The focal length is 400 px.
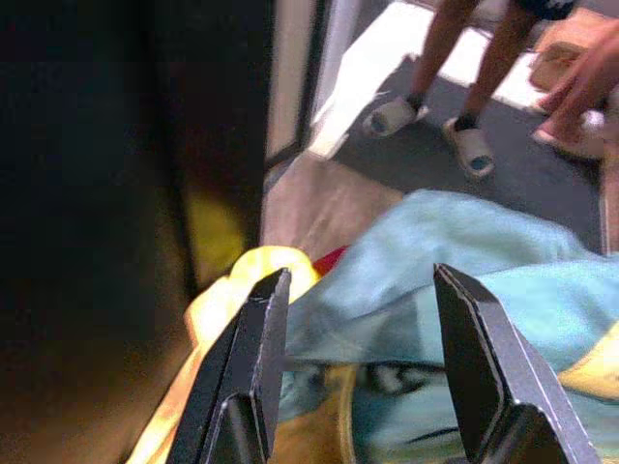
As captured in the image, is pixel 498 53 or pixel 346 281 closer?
pixel 346 281

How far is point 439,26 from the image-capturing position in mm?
1056

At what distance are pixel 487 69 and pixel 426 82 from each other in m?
0.172

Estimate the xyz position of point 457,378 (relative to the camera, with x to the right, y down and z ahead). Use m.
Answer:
(0.034, 0.033, 0.090)

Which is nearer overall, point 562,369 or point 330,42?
point 562,369

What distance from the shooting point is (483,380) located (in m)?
0.077

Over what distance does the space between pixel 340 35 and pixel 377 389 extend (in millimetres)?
1034

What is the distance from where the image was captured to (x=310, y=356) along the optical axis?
158mm

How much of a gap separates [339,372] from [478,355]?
82 mm

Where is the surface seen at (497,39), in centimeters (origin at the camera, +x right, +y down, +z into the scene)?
(50.3, -52.8, 105.3)

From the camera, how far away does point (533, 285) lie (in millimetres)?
125

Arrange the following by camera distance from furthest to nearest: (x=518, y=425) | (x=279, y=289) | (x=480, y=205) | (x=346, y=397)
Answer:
(x=480, y=205) > (x=346, y=397) > (x=279, y=289) > (x=518, y=425)

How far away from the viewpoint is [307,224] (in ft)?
3.256

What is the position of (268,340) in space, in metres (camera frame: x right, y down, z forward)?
(-0.009, 0.023, 0.085)

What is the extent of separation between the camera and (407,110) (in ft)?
4.039

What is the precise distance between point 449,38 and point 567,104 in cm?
53.1

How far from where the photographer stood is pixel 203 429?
0.213 ft

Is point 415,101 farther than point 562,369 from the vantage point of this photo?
Yes

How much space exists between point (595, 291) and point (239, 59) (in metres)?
0.186

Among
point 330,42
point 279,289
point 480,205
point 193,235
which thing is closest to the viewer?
point 279,289

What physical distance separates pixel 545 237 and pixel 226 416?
0.148 meters

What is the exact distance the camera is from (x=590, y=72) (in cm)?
122.1

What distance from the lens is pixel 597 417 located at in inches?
4.96
